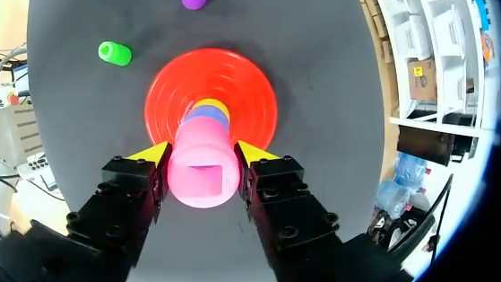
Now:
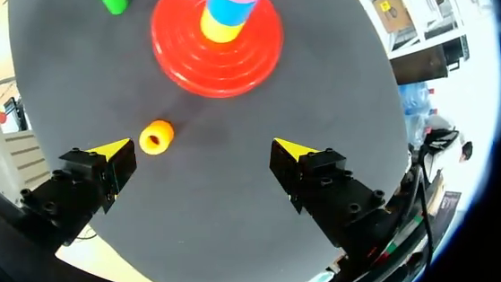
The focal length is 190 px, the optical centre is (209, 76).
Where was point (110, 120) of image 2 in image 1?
[102, 154]
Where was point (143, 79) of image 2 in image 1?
[133, 136]
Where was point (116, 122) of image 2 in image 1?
[106, 157]
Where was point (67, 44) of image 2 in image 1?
[75, 75]
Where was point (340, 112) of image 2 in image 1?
hidden
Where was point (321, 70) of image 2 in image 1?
hidden
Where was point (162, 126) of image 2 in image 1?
hidden
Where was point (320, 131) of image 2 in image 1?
hidden
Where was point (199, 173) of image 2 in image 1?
[159, 212]
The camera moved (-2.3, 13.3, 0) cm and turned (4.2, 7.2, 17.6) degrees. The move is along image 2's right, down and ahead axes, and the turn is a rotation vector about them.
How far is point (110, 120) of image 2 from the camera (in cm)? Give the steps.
In image 1: (102, 154)
Lens distortion: too large to triangulate
Depth by eye ≈ 21.6 cm
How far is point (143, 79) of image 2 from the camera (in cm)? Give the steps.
In image 1: (133, 136)
Lens distortion: too large to triangulate
Depth by eye ≈ 22.8 cm
